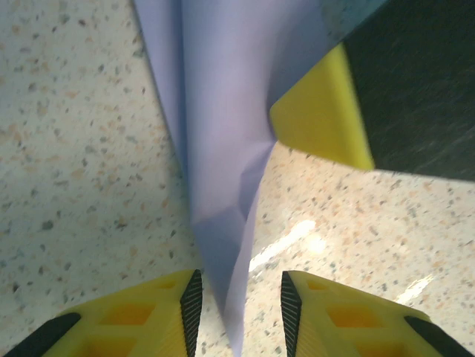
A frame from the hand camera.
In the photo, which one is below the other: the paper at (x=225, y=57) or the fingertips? the fingertips
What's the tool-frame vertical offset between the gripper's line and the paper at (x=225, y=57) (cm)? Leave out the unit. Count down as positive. -6.3
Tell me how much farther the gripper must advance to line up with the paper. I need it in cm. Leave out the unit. 5.9
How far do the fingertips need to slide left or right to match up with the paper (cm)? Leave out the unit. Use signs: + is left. 0.7
